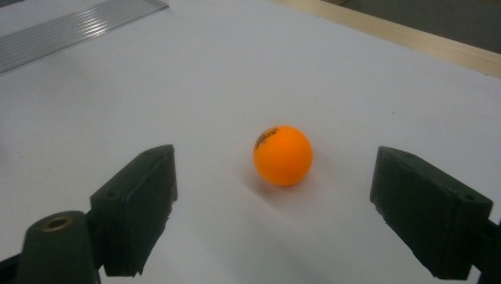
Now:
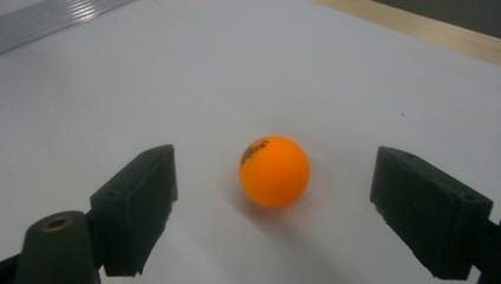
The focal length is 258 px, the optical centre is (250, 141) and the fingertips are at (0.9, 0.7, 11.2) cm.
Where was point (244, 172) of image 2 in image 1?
[257, 155]
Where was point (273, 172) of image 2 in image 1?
[283, 154]
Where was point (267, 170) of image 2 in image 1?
[278, 153]
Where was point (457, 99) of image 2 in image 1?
[449, 104]
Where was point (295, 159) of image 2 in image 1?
[301, 145]
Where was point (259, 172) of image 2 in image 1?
[270, 155]
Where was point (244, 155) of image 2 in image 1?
[258, 140]
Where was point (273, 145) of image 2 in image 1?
[283, 133]
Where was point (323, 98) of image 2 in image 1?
[324, 99]
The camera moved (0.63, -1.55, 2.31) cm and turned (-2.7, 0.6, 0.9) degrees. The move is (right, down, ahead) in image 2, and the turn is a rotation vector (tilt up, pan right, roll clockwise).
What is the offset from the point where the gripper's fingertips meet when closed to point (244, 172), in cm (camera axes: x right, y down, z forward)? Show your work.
Same point in image 1: (257, 155)
Lens distortion: small
With the camera's turn undone = (257, 155) rotated by (2.7, -0.6, -0.9) degrees = (254, 143)
Disparity in y = 143 − 172 = -29 px
Pixels from centre = 143 − 141 = 2 px
Depth = (focal length × move down − pixels from centre × move ahead) ÷ disparity = (258 × (-1.55) − 2 × 2.31) ÷ (-29) = (-399.9 − 4.62) ÷ (-29) = -404.52 ÷ (-29) = 13.9 cm
Right of the camera = (x − centre x) × depth ÷ focal length = (244 − 250) × 13.9 ÷ 258 = -0.3 cm
Down from the camera = (y − centre y) × depth ÷ focal length = (172 − 141) × 13.9 ÷ 258 = 1.7 cm
Offset = (right, down, depth) − fingertips = (-0.3, 1.7, 13.9) − (0.9, 0.7, 11.2) = (-1.2, 1.0, 2.7) cm
Between the fingers? no
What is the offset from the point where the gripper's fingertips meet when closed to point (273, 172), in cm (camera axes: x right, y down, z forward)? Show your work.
Same point in image 1: (283, 154)
Lens distortion: small
With the camera's turn undone = (283, 154) rotated by (2.7, -0.6, -0.9) degrees = (280, 141)
Disparity in y = 141 − 172 = -31 px
Pixels from centre = 141 − 141 = 0 px
Depth = (focal length × move down − pixels from centre × move ahead) ÷ disparity = (258 × (-1.55) − 0 × 2.31) ÷ (-31) = (-399.9 − 0) ÷ (-31) = -399.9 ÷ (-31) = 12.9 cm
Right of the camera = (x − centre x) × depth ÷ focal length = (273 − 250) × 12.9 ÷ 258 = 1.1 cm
Down from the camera = (y − centre y) × depth ÷ focal length = (172 − 141) × 12.9 ÷ 258 = 1.6 cm
Offset = (right, down, depth) − fingertips = (1.1, 1.6, 12.9) − (0.9, 0.7, 11.2) = (0.2, 0.9, 1.7) cm
Between the fingers? maybe
